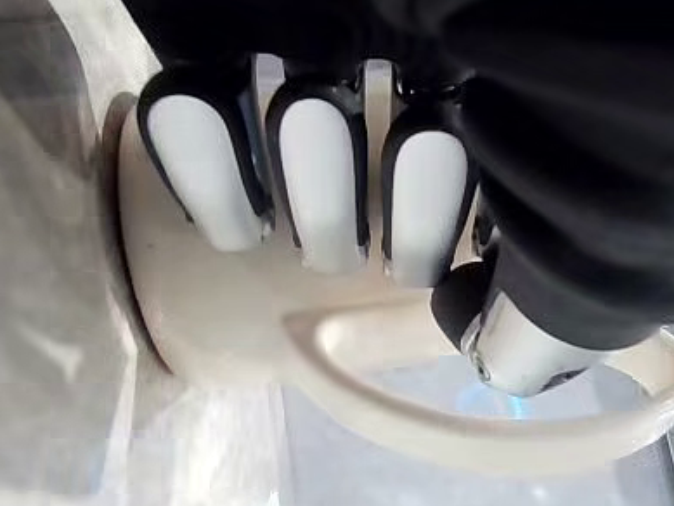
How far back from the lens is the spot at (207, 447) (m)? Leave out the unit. 0.203
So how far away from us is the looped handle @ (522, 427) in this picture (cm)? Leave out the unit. 10.7
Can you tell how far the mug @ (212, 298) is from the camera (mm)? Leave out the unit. 140
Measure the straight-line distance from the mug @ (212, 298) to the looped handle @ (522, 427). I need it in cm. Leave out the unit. 8.2
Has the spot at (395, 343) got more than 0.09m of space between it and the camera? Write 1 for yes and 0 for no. 1
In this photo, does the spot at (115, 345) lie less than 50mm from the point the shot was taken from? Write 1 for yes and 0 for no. 0
